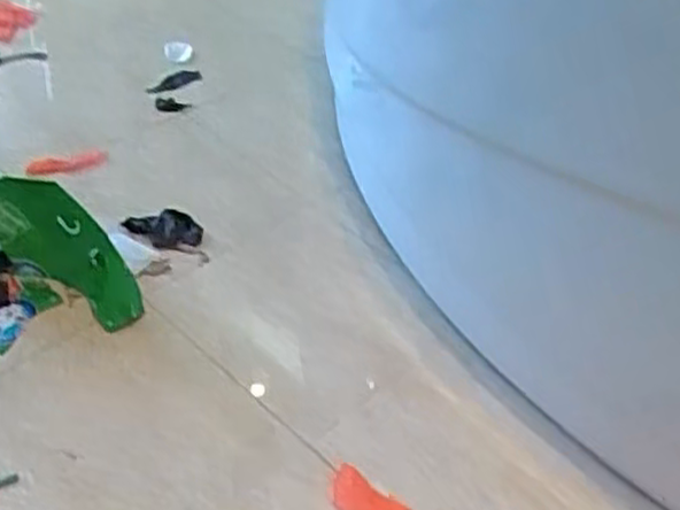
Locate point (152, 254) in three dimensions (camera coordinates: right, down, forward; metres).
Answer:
(-0.221, -0.001, 1.022)

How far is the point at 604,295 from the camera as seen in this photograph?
102.3 centimetres

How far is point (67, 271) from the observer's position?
0.951 m

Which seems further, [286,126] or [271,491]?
[286,126]

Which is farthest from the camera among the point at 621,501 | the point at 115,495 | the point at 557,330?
the point at 557,330

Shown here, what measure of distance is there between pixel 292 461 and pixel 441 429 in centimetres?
17.8

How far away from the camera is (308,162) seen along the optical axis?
3.937ft

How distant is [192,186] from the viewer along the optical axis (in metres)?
1.035

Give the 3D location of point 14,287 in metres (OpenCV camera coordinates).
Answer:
(-0.351, 0.035, 0.933)

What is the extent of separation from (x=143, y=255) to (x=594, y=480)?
1.875ft

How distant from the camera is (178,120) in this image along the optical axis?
3.634ft

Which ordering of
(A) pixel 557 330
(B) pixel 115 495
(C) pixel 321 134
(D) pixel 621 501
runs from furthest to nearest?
1. (C) pixel 321 134
2. (A) pixel 557 330
3. (D) pixel 621 501
4. (B) pixel 115 495

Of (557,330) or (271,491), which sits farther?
(557,330)

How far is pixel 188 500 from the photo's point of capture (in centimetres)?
86.3

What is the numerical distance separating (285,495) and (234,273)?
29.3 cm

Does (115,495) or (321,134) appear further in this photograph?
(321,134)

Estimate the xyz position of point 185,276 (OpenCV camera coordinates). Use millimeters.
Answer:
(-182, 25, 1020)

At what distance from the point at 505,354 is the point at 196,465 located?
0.443 m

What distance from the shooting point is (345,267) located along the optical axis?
1.068 m

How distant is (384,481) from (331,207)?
0.361 m

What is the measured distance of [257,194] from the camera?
3.542ft

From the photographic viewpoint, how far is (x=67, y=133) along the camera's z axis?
1.029 meters

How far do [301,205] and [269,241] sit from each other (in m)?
0.075
